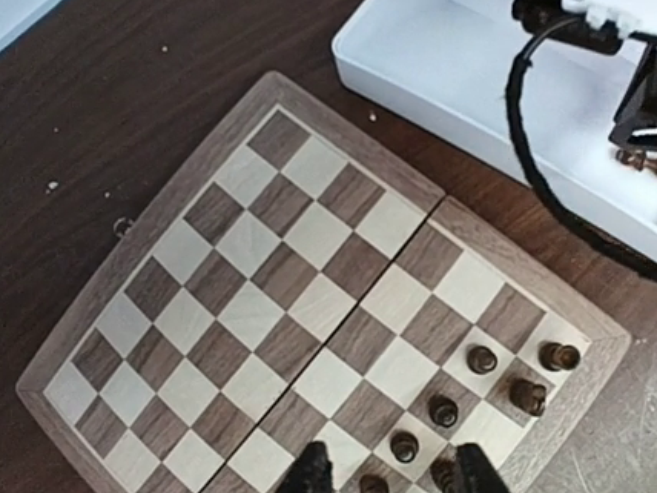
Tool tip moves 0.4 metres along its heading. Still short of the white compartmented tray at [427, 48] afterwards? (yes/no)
no
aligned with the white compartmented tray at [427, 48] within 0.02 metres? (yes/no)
no
